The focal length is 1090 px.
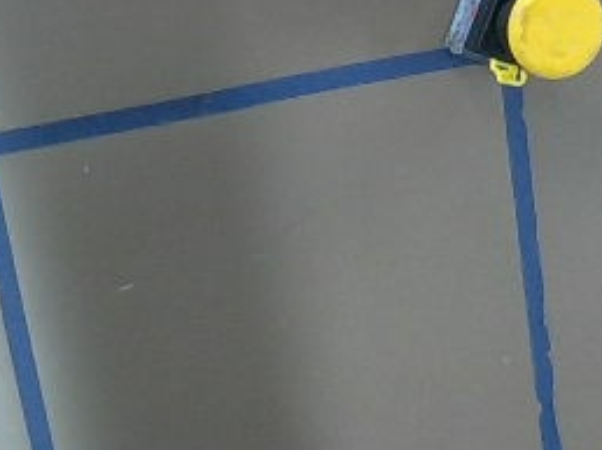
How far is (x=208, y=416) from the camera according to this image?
0.502 meters

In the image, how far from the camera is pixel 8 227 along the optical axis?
0.461 metres

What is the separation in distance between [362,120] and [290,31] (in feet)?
0.169

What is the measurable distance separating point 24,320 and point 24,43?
0.121 metres

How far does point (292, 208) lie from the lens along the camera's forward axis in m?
0.489

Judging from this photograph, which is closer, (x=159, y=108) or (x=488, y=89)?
(x=159, y=108)

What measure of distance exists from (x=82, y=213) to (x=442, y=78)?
0.170 m

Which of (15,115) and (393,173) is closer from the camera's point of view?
(15,115)

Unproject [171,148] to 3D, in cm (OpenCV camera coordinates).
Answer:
(-5.6, -3.3, 47.0)

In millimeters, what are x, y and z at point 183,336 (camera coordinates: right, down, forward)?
(-53, 50, 490)

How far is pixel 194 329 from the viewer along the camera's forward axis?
0.491 metres

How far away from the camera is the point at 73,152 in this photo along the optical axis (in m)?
0.460

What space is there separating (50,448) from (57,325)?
5.8 centimetres

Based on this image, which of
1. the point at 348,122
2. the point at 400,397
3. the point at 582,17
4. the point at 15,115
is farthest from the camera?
the point at 400,397

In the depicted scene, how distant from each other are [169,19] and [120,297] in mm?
124

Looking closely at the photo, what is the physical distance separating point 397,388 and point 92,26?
21.9 cm

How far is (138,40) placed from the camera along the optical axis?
17.96 inches

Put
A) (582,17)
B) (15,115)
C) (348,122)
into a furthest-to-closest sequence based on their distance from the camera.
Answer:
(348,122), (15,115), (582,17)

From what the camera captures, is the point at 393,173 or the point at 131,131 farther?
the point at 393,173

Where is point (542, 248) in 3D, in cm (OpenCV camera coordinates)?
(11.2, 1.1, 52.2)

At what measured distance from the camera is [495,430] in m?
0.537

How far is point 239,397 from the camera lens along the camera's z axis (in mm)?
503

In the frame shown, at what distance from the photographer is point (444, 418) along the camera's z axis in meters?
0.530
